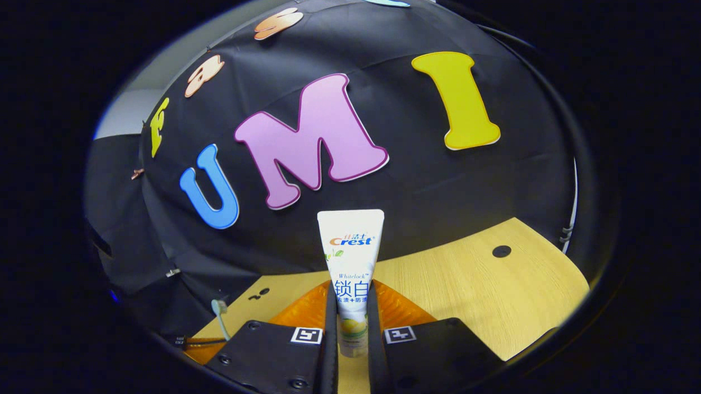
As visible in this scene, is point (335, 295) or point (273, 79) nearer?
point (335, 295)

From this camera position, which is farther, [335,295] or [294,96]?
[294,96]

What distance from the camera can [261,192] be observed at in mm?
477

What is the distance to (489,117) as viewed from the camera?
12.18 inches

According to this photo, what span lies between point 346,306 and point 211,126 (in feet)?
2.064

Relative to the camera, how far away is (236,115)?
0.385 meters

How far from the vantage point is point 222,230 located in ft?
1.824

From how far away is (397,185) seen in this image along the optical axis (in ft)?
1.431

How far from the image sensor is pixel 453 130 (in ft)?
1.156

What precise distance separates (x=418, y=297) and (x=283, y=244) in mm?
465

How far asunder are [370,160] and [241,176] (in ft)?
1.232

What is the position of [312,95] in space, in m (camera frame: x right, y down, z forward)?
(-0.090, -0.275, 0.359)

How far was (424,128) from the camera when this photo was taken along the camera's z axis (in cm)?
36.5

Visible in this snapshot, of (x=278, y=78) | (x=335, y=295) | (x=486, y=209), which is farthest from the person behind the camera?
(x=486, y=209)

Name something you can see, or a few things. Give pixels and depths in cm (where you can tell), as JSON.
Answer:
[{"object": "toothbrush", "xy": [218, 310]}, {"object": "toothpaste tube", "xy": [351, 268], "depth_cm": 11.1}]

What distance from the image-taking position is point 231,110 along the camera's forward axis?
37.8 centimetres

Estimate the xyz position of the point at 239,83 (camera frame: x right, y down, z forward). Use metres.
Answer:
(-0.317, -0.372, 0.342)

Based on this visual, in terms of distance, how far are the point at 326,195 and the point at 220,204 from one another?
15.43 inches
